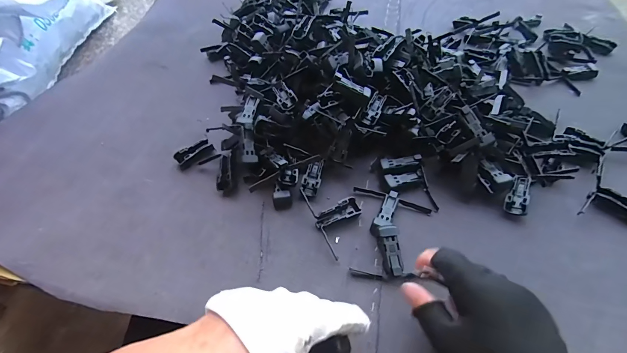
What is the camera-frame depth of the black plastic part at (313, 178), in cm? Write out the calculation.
Edges: (321, 159), (311, 197)
True span across the line of sight: about 4.5 cm
Apparent span = sqrt((321 - 311)^2 + (197 - 159)^2) = 39 px
Focal length: about 320 px
Distance from the camera = focal length * true span / apparent span = 320 * 4.5 / 39 = 36.9 cm
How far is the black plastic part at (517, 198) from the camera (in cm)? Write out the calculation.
Edges: (522, 175), (514, 215)
True span across the line of sight: about 4.3 cm
Apparent span = sqrt((522 - 514)^2 + (215 - 175)^2) = 41 px
Distance from the camera = focal length * true span / apparent span = 320 * 4.3 / 41 = 33.6 cm
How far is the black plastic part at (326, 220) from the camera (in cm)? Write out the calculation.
Edges: (299, 189), (338, 258)
True span across the line of sight: about 8.5 cm
Apparent span = sqrt((338 - 299)^2 + (258 - 189)^2) = 79 px
Distance from the camera = focal length * true span / apparent span = 320 * 8.5 / 79 = 34.4 cm
